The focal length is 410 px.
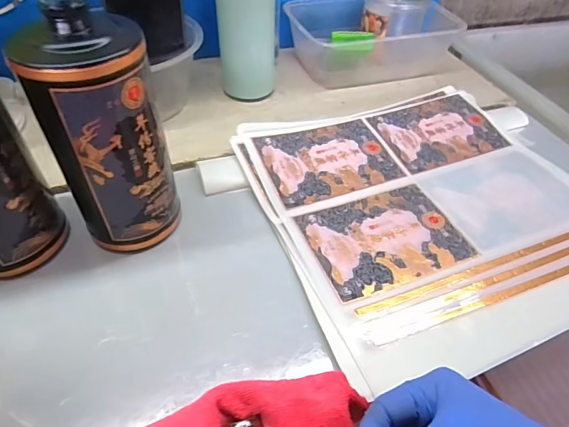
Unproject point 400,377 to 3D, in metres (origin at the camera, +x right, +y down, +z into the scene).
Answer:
(0.078, 0.110, 0.275)

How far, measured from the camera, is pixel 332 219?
1.215ft

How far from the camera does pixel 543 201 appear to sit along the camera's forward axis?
400mm

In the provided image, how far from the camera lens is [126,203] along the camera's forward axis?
30.6 centimetres

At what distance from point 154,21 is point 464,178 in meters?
0.356

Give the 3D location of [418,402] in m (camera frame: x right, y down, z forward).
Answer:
(0.077, 0.109, 0.236)

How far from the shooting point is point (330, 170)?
0.415 meters

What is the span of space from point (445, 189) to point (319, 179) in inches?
4.91

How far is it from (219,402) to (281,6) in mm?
481

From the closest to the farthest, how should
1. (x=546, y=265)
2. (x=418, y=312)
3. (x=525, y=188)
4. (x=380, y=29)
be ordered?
1. (x=418, y=312)
2. (x=546, y=265)
3. (x=525, y=188)
4. (x=380, y=29)

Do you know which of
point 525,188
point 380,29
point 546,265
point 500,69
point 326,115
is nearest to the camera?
point 546,265

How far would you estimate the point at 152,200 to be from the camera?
318 mm

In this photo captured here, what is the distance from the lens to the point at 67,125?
0.819 ft

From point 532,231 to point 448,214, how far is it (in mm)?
73

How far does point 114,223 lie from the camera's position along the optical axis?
0.315 metres

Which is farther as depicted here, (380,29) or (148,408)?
(380,29)

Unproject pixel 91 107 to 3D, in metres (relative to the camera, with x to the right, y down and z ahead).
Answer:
(-0.116, -0.064, 0.244)

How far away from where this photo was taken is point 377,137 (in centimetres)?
45.0

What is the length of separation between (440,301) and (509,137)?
260mm

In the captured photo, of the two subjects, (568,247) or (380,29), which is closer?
(568,247)

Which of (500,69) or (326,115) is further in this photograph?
(500,69)

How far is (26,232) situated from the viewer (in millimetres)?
306
